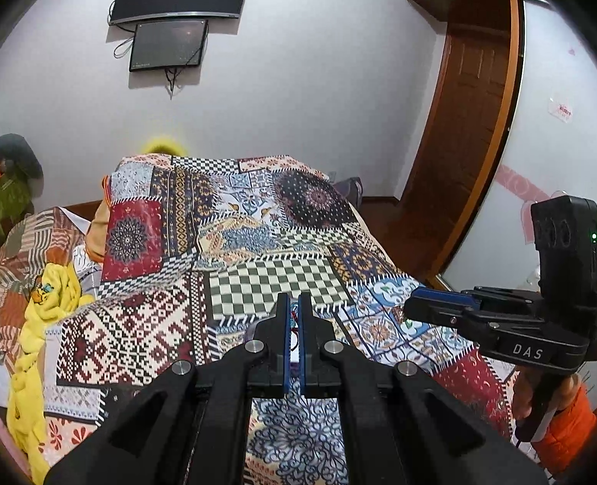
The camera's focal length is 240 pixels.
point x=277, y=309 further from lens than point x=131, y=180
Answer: No.
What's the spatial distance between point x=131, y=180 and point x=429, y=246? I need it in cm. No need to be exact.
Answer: 202 centimetres.
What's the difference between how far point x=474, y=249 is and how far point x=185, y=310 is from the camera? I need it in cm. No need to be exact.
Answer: 73 centimetres.
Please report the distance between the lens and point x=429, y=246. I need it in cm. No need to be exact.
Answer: 178 centimetres.
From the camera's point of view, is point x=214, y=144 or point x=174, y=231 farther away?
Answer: Point x=214, y=144.
